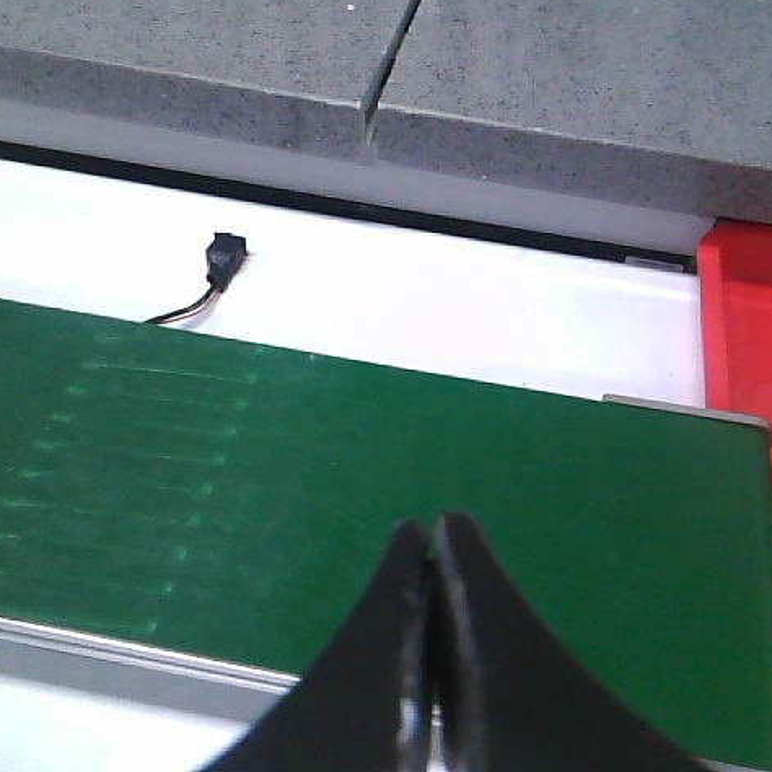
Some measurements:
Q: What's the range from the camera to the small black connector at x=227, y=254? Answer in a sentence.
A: The camera is 50.4 centimetres from the small black connector at x=227, y=254.
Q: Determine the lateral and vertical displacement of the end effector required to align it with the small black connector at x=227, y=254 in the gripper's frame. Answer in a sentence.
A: The alignment correction needed for the small black connector at x=227, y=254 in the gripper's own frame is 13.1 centimetres left and 4.3 centimetres down.
